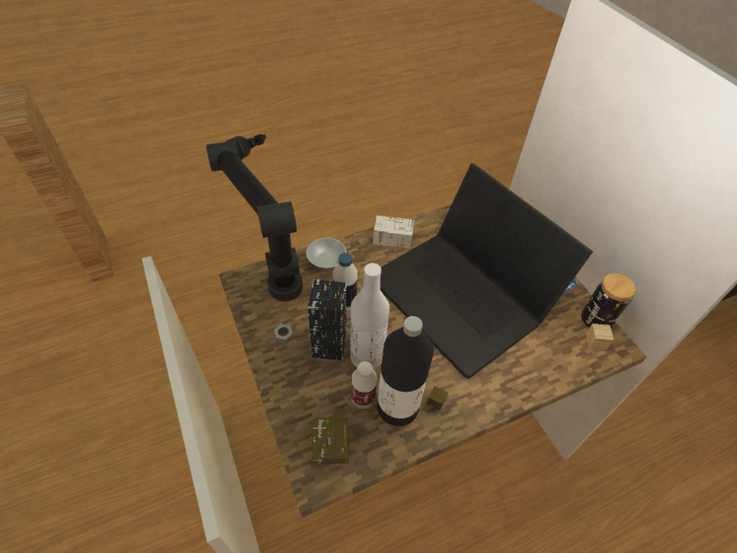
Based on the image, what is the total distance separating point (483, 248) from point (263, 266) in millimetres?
557

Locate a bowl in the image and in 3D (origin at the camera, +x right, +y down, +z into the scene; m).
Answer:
(325, 252), at (-0.112, -0.061, 1.329)

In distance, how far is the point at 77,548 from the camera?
1.511 meters

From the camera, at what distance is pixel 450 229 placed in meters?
1.338

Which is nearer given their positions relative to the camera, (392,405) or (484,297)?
(392,405)

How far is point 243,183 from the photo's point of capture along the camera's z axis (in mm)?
1099

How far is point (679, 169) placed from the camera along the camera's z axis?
101.1cm

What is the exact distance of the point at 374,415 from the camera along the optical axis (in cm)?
105.7

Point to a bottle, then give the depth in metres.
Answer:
(403, 372), 0.869 metres

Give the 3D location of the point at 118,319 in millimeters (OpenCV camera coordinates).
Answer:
(-992, 170, 2022)

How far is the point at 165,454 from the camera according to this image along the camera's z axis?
5.558ft

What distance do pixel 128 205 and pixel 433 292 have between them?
1.792 meters

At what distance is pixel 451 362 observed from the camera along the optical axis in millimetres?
1134

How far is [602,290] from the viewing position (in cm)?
113.3

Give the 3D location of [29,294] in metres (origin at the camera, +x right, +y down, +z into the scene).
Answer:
(-1.382, 0.073, 2.081)

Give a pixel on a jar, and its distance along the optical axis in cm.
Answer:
(609, 300), 112.2 cm

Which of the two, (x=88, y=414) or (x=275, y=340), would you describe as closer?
(x=275, y=340)

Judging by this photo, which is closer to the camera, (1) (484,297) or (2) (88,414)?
(1) (484,297)

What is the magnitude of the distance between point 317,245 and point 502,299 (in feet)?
1.594

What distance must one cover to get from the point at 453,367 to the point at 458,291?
205mm
